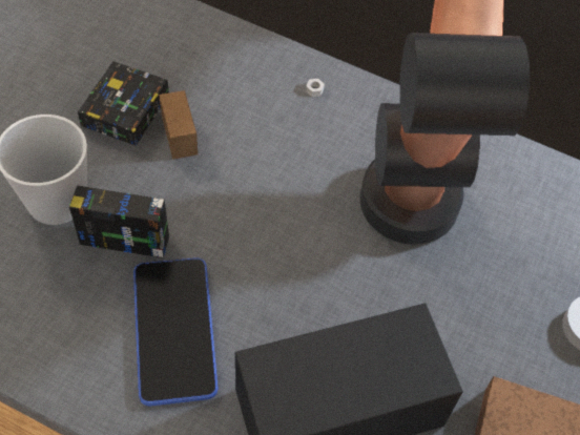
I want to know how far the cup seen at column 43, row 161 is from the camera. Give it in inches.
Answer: The cup seen at column 43, row 161 sits about 38.6 inches away.
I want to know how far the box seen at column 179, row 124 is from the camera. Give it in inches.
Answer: The box seen at column 179, row 124 sits about 39.5 inches away.
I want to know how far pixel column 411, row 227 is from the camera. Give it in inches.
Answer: Pixel column 411, row 227 sits about 37.5 inches away.
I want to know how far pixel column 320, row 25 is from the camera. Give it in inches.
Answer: Pixel column 320, row 25 sits about 60.3 inches away.
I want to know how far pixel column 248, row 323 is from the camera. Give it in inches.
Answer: Pixel column 248, row 323 sits about 36.2 inches away.
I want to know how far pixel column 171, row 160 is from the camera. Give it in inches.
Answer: Pixel column 171, row 160 sits about 40.4 inches away.
